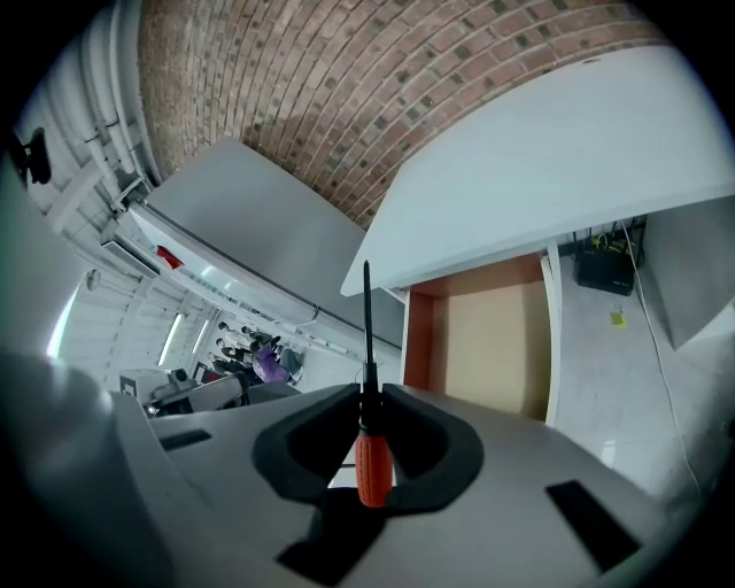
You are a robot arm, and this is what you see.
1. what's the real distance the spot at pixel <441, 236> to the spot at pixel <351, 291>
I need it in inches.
7.6in
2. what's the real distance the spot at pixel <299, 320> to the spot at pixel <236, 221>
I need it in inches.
19.0in
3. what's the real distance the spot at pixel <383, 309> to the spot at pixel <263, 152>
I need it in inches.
40.7in
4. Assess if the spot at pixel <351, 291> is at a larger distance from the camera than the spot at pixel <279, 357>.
nope
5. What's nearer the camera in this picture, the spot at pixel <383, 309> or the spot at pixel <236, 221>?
the spot at pixel <236, 221>
